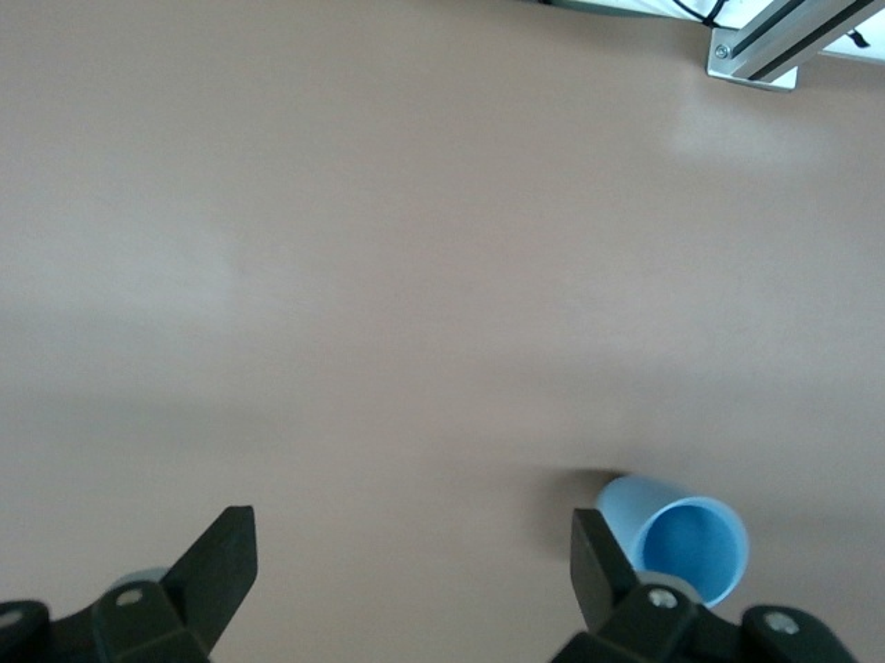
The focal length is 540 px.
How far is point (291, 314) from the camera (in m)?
0.435
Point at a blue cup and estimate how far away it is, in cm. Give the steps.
Position in the image: (671, 531)
Endpoints: (601, 496), (745, 569)
Size in the image = √((745 − 601)² + (569 − 496)²) = 161 px
Real size ≈ 11.5 cm
Depth = focal length × real size / size in the image = 540 × 11.5 / 161 = 38.6 cm
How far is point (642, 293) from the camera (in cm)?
45.4
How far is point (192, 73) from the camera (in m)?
0.424
